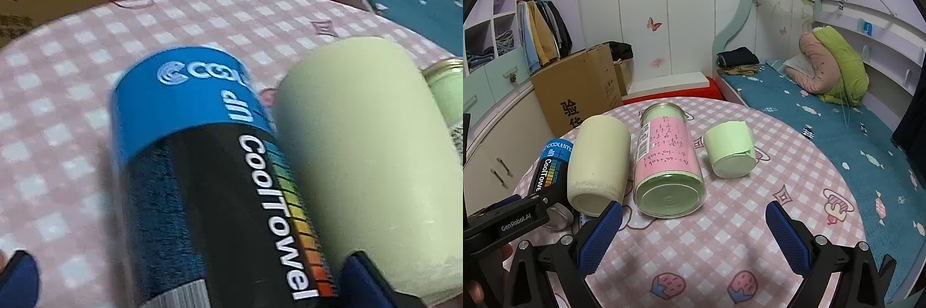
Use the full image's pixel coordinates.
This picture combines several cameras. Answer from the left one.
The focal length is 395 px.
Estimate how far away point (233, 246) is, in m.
0.101
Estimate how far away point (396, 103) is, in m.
0.134
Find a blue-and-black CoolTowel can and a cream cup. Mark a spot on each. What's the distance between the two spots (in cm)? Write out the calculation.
Blue-and-black CoolTowel can: pixel (220, 210), depth ≈ 10.7 cm
Cream cup: pixel (372, 166), depth ≈ 12.6 cm
Offset in the image plane ≈ 5.6 cm
Depth offset = 12.6 − 10.7 = 1.9 cm
Straight-line distance = √(offset in the image plane² + depth offset²) = √(5.6² + 1.9²) = 5.9 cm
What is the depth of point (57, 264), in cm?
15.4
